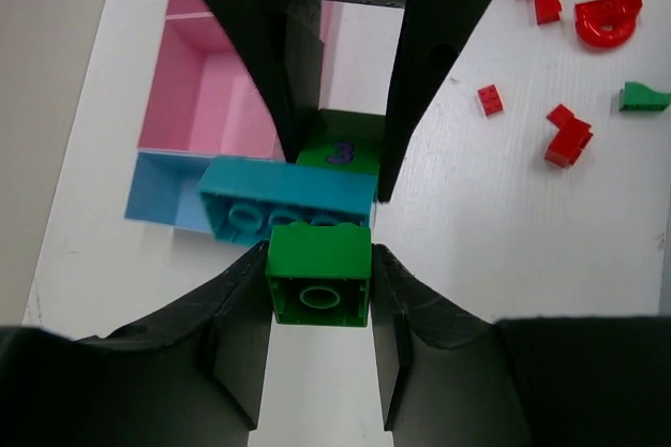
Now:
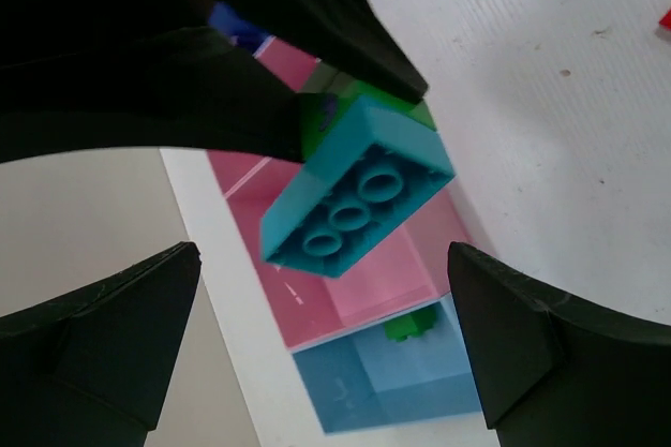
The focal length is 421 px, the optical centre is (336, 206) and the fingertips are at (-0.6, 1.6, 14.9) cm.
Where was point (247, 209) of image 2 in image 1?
[173, 39]
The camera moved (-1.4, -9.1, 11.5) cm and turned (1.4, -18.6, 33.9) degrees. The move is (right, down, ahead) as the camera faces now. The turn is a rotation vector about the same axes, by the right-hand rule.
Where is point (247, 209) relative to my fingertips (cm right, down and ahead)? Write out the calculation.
In image 1: (173, 39)
Lens distortion: small
Without the rotation = (173, 39) rotated by (-1.4, 18.6, -33.9) degrees = (256, 135)
Disparity in y = 135 − 209 = -74 px
Pixels from centre = 135 − 206 = -71 px
Depth = (focal length × move down − pixels from centre × move ahead) ÷ disparity = (421 × (-9.1) − (-71) × 11.5) ÷ (-74) = (-3831.1 − (-816.5)) ÷ (-74) = -3014.6 ÷ (-74) = 40.7 cm
Right of the camera = (x − centre x) × depth ÷ focal length = (247 − 336) × 40.7 ÷ 421 = -8.6 cm
Down from the camera = (y − centre y) × depth ÷ focal length = (209 − 206) × 40.7 ÷ 421 = 0.3 cm
From the fingertips = (right, down, depth) − fingertips = (-8.6, 0.3, 40.7) − (-0.6, 1.6, 14.9) = (-8.0, -1.3, 25.8) cm
Between the fingers? no
